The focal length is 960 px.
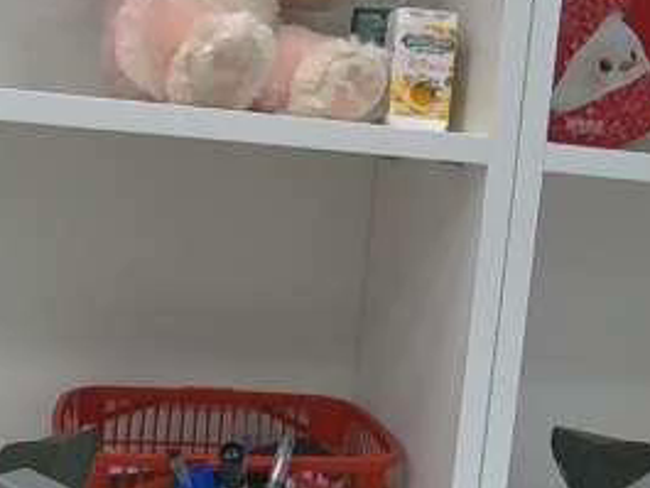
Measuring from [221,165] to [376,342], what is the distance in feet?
0.623

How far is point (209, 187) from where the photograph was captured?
778mm

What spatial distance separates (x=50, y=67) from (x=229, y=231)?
19.3cm

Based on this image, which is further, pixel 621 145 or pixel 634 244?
pixel 634 244

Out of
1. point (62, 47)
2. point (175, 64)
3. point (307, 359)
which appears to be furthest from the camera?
point (307, 359)

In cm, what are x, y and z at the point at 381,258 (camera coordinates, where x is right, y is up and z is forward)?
(4.4, -1.2, 78.2)

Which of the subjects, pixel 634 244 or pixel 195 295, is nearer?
pixel 195 295

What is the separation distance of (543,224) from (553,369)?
133 millimetres

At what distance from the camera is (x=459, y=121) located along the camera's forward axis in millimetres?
632

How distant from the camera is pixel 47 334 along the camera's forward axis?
2.500 feet

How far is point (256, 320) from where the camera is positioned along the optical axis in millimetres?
802

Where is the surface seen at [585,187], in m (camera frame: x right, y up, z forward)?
(0.229, 0.050, 0.860)

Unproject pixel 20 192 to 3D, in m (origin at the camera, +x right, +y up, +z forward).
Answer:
(-0.241, 0.041, 0.743)

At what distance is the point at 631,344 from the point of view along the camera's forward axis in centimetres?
89.2

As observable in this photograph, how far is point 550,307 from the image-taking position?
866mm

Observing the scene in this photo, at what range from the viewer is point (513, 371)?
0.609 meters

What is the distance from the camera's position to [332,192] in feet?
2.634

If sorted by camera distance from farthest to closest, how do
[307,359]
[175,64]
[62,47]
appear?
[307,359] > [62,47] > [175,64]

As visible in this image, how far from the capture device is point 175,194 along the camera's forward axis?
0.773m

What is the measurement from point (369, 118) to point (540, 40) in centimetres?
11.7

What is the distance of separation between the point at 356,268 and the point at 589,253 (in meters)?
0.217

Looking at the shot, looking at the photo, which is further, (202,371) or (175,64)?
(202,371)

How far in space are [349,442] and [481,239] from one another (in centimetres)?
26.3
